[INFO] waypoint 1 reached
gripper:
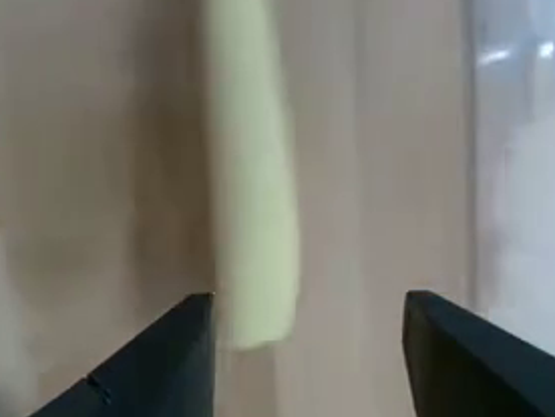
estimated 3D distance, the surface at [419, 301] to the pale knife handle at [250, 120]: 6 cm
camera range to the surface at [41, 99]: 13 cm
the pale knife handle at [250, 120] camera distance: 15 cm
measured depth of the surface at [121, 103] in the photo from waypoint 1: 14 cm
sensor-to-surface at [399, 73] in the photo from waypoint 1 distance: 17 cm
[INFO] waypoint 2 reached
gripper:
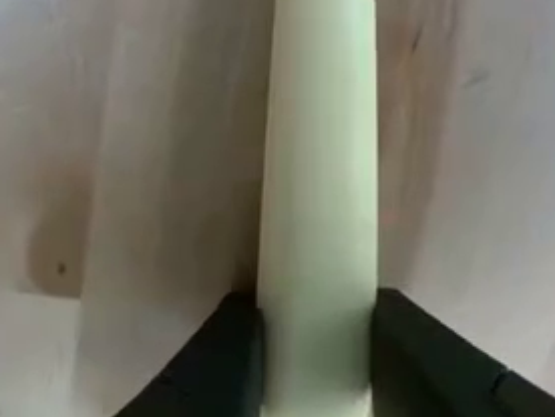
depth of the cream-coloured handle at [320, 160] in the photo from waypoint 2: 9 cm
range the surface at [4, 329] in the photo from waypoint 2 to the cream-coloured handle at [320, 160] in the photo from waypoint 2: 5 cm
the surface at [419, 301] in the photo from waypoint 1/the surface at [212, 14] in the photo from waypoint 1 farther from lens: The surface at [212, 14] in the photo from waypoint 1
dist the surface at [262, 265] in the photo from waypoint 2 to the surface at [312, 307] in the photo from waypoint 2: 1 cm
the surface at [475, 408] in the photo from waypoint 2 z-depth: 7 cm
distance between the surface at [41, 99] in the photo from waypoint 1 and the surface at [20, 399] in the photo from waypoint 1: 7 cm
